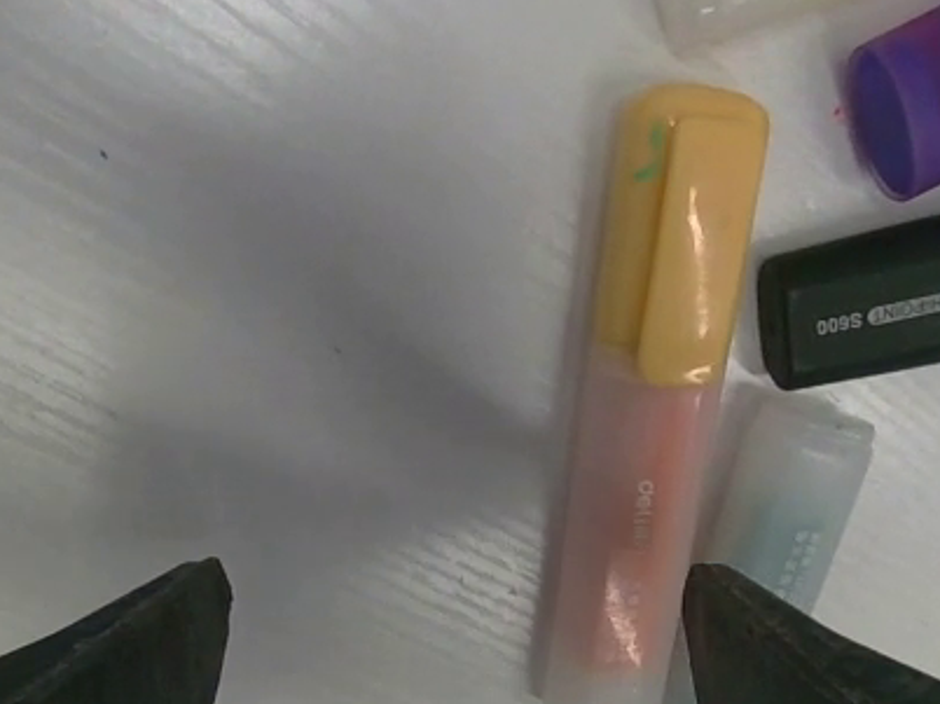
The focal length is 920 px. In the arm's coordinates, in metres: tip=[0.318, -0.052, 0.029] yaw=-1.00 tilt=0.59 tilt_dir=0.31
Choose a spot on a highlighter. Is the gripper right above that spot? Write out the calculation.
Highlighter: at (688, 153)
Where the gripper would land: (441, 538)
Gap right in the picture ≈ 0.036 m
Gap up in the picture ≈ 0.066 m
Picture right, in the arm's axes = (cos(yaw), sin(yaw)) = (cos(-1.00), sin(-1.00)) = (0.540, -0.841)
Picture up, in the arm's axes = (-sin(yaw), cos(yaw)) = (0.841, 0.540)
Move = gap right × picture right + gap up × picture up = 0.036 × (0.540, -0.841) + 0.066 × (0.841, 0.540) = (0.075, 0.005) m
New position = tip + move = (0.318, -0.052) + (0.075, 0.005) = (0.393, -0.047) m
Length of the move = √(0.075² + 0.005²) = 0.075 m
Lined up (within 0.02 m)? 0.075 ≥ 0.02, so no
